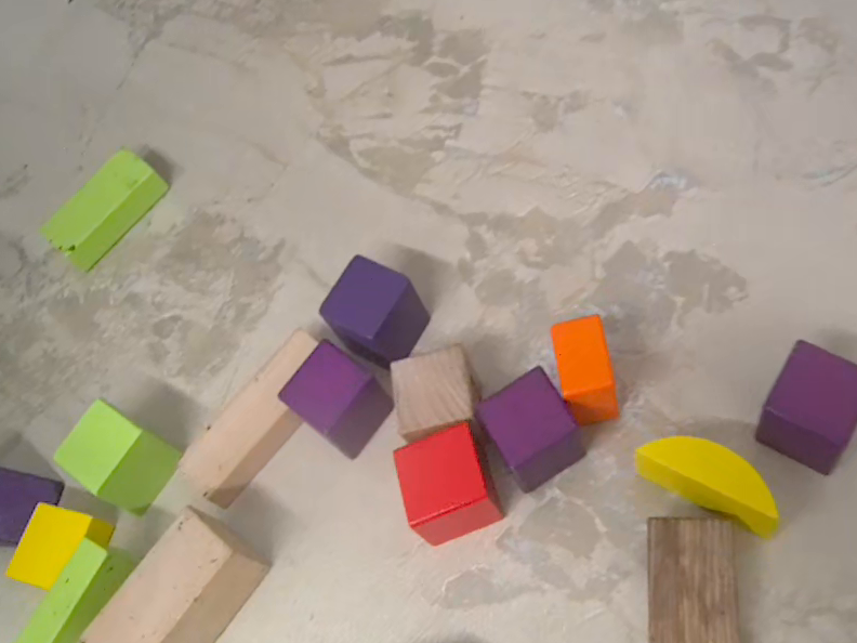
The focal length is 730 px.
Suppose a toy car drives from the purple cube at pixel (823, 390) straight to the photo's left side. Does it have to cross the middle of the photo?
yes
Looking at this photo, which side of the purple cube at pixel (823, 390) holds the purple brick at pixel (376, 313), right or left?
left
